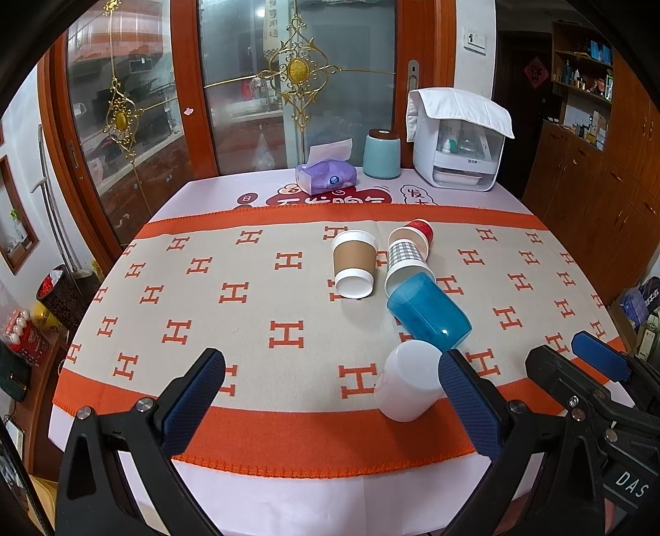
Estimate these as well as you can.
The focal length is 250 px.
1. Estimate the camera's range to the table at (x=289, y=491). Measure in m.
0.191 metres
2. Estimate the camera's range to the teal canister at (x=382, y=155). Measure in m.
0.639 metres
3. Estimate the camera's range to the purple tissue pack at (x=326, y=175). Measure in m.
0.597 metres
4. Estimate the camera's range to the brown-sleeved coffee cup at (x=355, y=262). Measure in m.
0.352 metres
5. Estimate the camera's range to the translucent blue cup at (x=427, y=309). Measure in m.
0.292 metres
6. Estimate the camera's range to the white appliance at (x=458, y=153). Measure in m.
0.573 metres
